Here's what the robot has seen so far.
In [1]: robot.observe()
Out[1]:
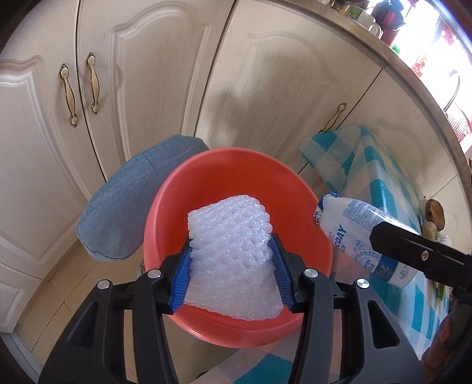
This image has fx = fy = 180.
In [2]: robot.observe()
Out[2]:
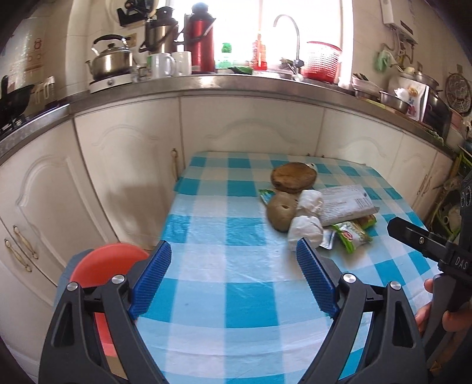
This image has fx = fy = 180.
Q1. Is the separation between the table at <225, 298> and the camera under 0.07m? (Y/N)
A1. N

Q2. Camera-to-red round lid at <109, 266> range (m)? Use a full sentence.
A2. Relative to the camera, the red round lid at <109, 266> sits at a depth of 0.320m.

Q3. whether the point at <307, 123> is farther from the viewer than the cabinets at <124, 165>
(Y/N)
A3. N

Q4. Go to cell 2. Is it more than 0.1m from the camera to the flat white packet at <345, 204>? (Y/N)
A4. Y

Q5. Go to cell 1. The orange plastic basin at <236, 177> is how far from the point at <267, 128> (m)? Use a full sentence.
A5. The 3D distance between the point at <267, 128> and the orange plastic basin at <236, 177> comes to 0.334m.

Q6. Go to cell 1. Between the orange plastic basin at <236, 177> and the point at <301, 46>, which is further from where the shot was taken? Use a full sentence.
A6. Looking at the point at <301, 46> and the orange plastic basin at <236, 177>, the one further back is the point at <301, 46>.

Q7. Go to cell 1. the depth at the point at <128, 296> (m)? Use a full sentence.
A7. Along the camera's viewing axis, the point at <128, 296> is 0.062m out.

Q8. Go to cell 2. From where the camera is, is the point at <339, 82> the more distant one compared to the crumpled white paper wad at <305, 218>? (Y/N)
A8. Y

